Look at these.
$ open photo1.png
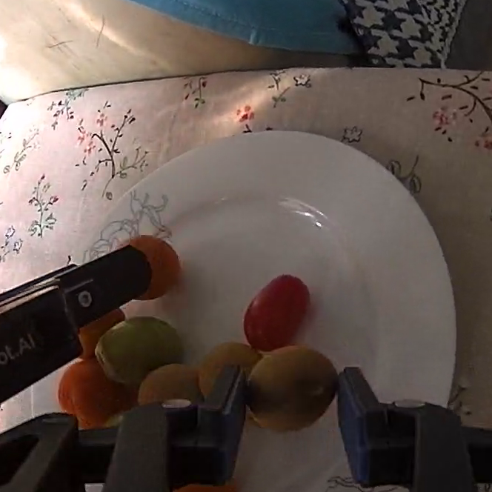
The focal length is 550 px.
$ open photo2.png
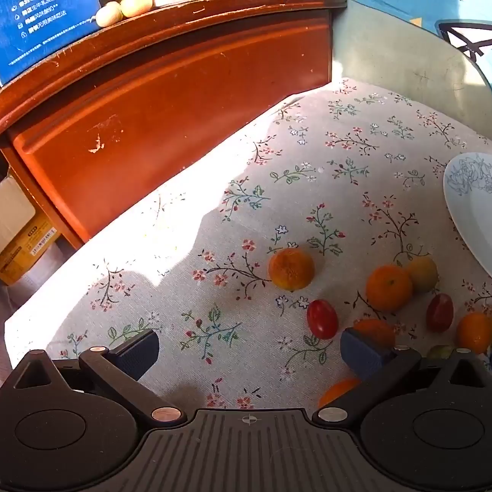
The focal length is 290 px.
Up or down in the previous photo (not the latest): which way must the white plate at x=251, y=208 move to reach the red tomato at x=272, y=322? down
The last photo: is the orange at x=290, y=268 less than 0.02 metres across no
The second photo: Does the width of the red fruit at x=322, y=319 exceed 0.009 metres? yes
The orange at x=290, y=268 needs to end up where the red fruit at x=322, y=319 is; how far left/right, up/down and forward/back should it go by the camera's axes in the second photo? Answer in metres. 0.018 metres right, then 0.032 metres down, then 0.011 metres back
